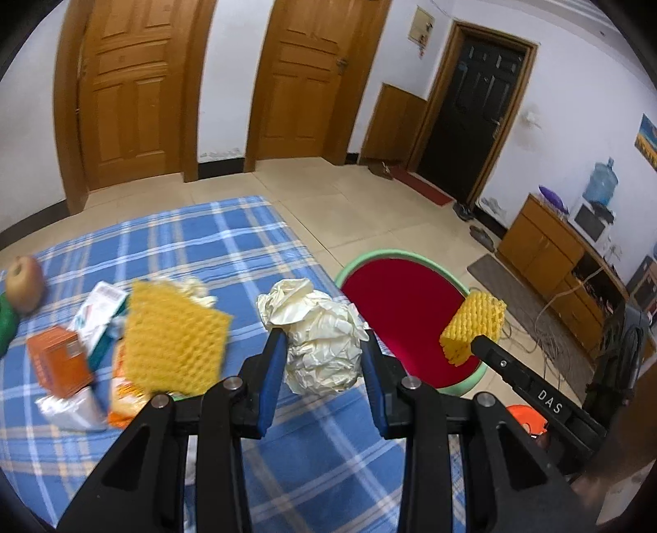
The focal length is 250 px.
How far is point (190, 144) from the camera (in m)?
1.318
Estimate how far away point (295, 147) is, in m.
2.056
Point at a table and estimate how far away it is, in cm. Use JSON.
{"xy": [230, 245], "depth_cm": 30.9}
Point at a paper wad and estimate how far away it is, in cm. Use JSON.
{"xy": [320, 345], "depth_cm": 10.4}
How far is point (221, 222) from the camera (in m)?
0.341
